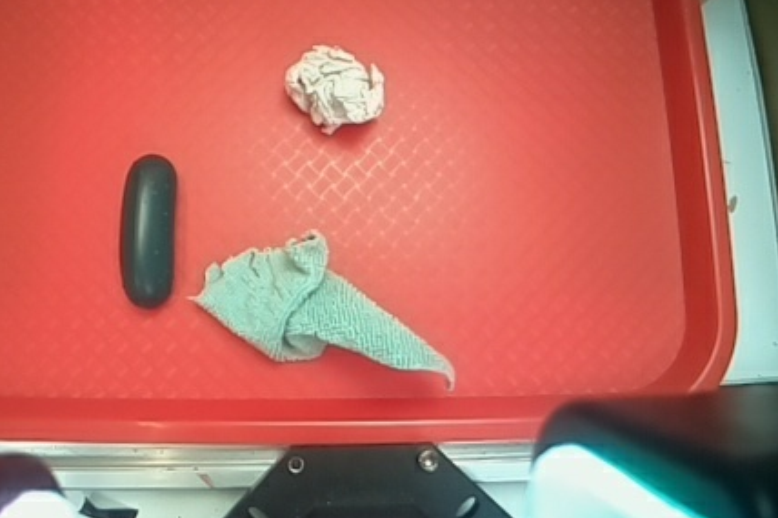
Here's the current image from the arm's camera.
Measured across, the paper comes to 4.7 centimetres.
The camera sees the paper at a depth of 28.6 centimetres.
